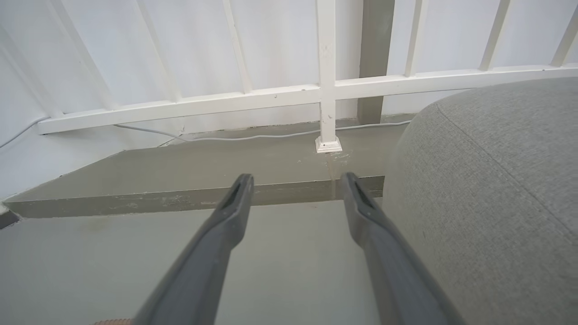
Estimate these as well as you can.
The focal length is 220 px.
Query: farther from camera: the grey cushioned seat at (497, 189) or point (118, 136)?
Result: point (118, 136)
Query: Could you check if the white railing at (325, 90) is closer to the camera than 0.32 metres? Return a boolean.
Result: false
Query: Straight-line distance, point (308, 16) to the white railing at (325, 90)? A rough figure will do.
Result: approx. 0.30 metres
